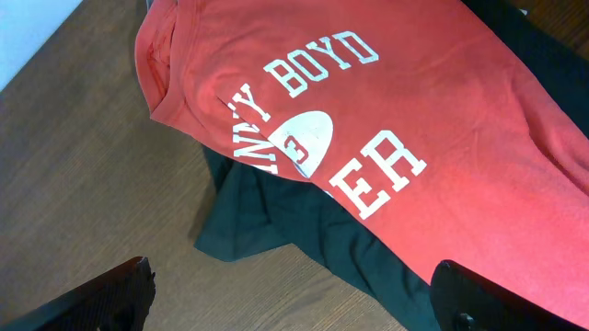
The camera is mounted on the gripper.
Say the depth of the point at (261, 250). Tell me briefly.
Close to 0.311 meters.

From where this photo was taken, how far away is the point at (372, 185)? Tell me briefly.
Maybe 0.274 meters.

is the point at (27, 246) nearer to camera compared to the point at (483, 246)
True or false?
False.

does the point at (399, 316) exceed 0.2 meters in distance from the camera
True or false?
True.

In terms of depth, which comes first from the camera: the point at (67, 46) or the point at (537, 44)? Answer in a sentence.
Pretty sure it's the point at (537, 44).

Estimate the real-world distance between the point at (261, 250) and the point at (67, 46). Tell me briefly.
Straight line: 0.324 meters.

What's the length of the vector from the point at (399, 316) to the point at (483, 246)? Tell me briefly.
0.106 meters

